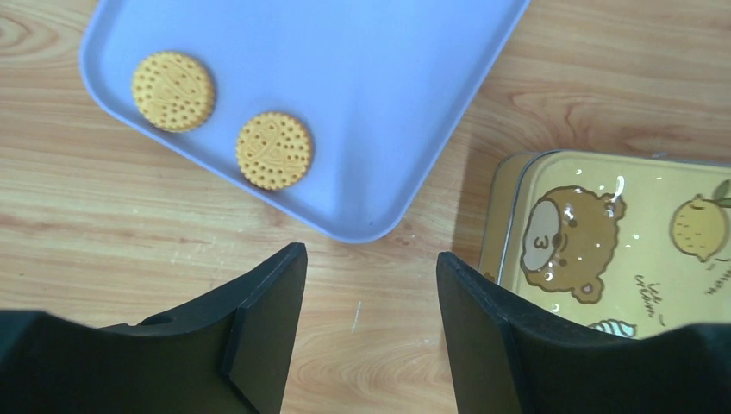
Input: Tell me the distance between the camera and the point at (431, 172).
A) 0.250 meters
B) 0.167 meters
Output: A) 0.250 meters
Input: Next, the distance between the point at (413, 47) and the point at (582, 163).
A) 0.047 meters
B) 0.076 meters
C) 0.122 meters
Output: C) 0.122 meters
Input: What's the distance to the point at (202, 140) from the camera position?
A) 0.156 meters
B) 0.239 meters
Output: B) 0.239 meters
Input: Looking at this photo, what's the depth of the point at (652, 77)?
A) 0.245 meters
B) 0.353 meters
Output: A) 0.245 meters
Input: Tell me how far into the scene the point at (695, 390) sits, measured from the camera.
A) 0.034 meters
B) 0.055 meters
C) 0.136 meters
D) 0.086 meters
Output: A) 0.034 meters
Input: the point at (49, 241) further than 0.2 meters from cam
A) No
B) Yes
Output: B) Yes
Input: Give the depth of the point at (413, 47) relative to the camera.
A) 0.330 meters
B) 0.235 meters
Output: B) 0.235 meters
